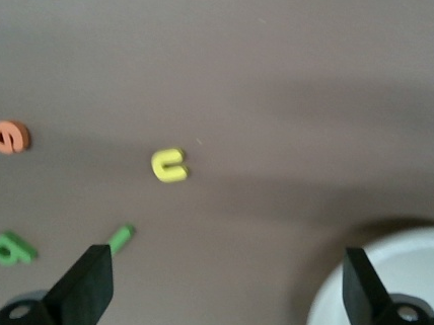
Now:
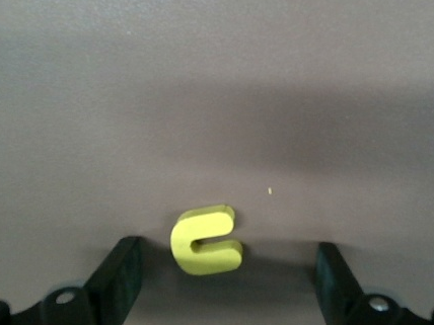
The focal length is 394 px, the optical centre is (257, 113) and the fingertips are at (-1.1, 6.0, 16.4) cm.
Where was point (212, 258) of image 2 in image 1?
[172, 174]
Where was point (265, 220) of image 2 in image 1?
[198, 156]
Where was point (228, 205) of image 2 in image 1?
[180, 148]
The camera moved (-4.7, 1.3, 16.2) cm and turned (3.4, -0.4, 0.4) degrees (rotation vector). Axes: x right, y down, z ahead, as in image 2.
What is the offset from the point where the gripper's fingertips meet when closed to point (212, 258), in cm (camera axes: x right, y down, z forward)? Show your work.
Match in image 1: (172, 174)
Lens distortion: small
Without the rotation = (172, 174) rotated by (-3.4, 0.4, -0.4) degrees = (174, 199)
Disparity in y = 199 - 258 = -59 px
Pixels from centre = 199 - 113 = 86 px
Depth = (focal length * move down - pixels from centre * move ahead) / disparity = (394 * 1.3 - 86 * 16.2) / (-59) = (512.2 - 1393.2) / (-59) = -881 / (-59) = 14.9 cm
Right of the camera = (x - centre x) * depth / focal length = (212 - 257) * 14.9 / 394 = -1.7 cm
Down from the camera = (y - centre y) * depth / focal length = (258 - 113) * 14.9 / 394 = 5.5 cm
Offset = (right, down, depth) - fingertips = (-1.7, 5.5, 14.9) - (-1.1, 6.0, 16.4) = (-0.6, -0.5, -1.5) cm
If I closed now, would that point be between the fingertips? yes
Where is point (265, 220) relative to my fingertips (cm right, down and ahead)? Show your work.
Match in image 1: (198, 156)
Lens distortion: small
Without the rotation = (198, 156) rotated by (-3.4, 0.4, -0.4) degrees = (201, 180)
Disparity in x = 201 - 265 = -64 px
Pixels from centre = 201 - 257 = -56 px
Depth = (focal length * move right - pixels from centre * move ahead) / disparity = (394 * (-4.7) - (-56) * 16.2) / (-64) = (-1851.8 - (-907.2)) / (-64) = -944.6 / (-64) = 14.8 cm
Right of the camera = (x - centre x) * depth / focal length = (265 - 257) * 14.8 / 394 = 0.3 cm
Down from the camera = (y - centre y) * depth / focal length = (220 - 113) * 14.8 / 394 = 4.0 cm
Offset = (right, down, depth) - fingertips = (0.3, 4.0, 14.8) - (-1.1, 6.0, 16.4) = (1.4, -2.0, -1.6) cm
If I closed now, would that point be between the fingertips? no
